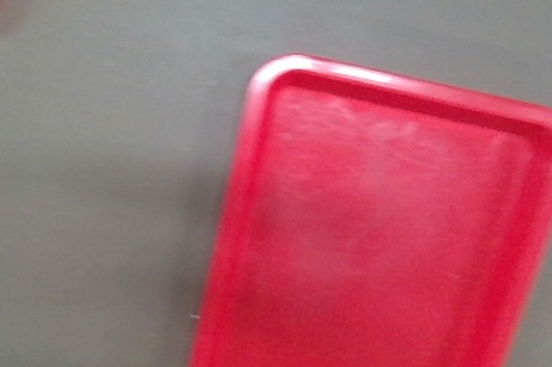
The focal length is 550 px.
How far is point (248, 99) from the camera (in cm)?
43.2
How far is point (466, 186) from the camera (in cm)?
46.5
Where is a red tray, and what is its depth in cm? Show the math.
Location: (394, 203)
Edge pixels: (218, 231), (525, 297)
Size in the image = √((525 − 218)² + (297 − 231)²) = 314 px
True size ≈ 26.3 cm
Depth = focal length × true size / size in the image = 550 × 26.3 / 314 = 46.1 cm
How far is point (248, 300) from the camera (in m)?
0.499
